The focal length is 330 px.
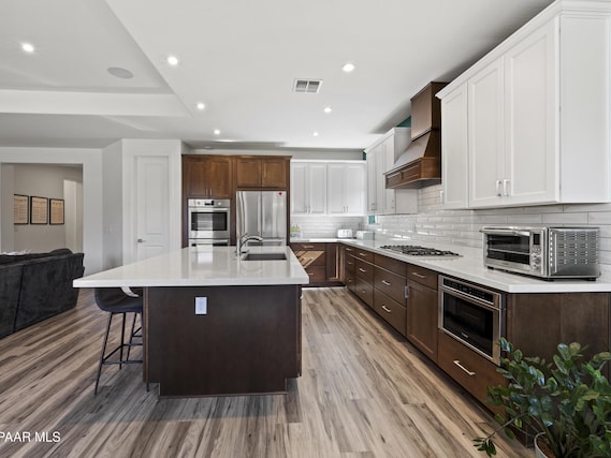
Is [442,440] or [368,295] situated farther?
[368,295]

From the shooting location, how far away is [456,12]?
7.25 feet

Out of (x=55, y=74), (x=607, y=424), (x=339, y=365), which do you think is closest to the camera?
(x=607, y=424)

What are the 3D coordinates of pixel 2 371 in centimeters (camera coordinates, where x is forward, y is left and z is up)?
(258, 245, -115)

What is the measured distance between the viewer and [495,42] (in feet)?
8.49

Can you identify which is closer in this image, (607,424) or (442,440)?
(607,424)

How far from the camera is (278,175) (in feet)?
18.7

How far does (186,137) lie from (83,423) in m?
4.42

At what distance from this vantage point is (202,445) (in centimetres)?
177

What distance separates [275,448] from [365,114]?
382cm

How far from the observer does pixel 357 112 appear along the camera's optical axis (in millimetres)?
4222

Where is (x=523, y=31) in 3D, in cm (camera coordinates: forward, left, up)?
(208, -136, 123)

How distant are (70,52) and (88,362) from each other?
9.22 ft

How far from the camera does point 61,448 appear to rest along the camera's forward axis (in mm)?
1727

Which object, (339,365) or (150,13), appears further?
(339,365)

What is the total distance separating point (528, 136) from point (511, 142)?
5.4 inches

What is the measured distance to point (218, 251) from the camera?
3613mm

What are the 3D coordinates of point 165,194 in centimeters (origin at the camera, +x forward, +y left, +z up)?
(556, 240, 59)

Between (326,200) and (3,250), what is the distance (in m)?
6.10

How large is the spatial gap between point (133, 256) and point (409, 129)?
15.7 feet

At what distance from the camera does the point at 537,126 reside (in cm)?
203

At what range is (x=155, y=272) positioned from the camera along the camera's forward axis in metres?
2.11

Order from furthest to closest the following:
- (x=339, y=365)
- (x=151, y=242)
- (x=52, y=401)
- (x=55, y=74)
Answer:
(x=151, y=242) → (x=55, y=74) → (x=339, y=365) → (x=52, y=401)
